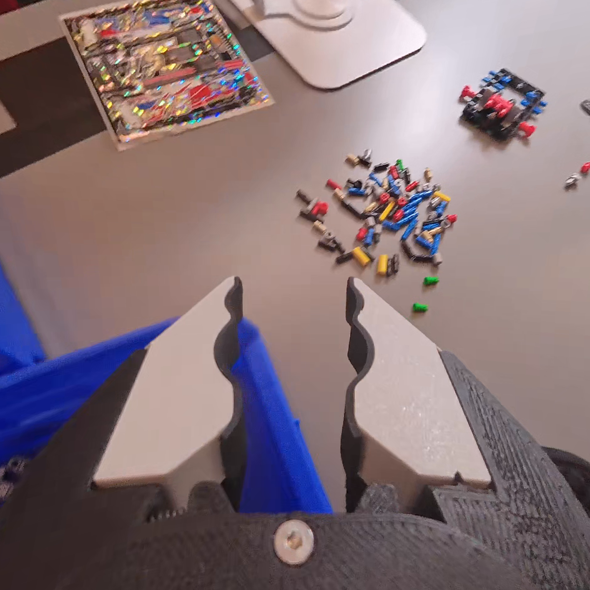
Prompt: The blue bin located at (277, 410) or the shiny sticker sheet located at (164, 64): which one is farther away from the camera?
Response: the shiny sticker sheet

Prompt: The surface at (114, 84) or the surface at (528, 418): which one is farther away from the camera?
Response: the surface at (114, 84)

Prompt: The surface at (357, 113) or the surface at (457, 496): which one is farther away from the camera?
Response: the surface at (357, 113)

Prompt: The surface at (203, 290) or the surface at (188, 107): which one is farther away from the camera?
Response: the surface at (188, 107)

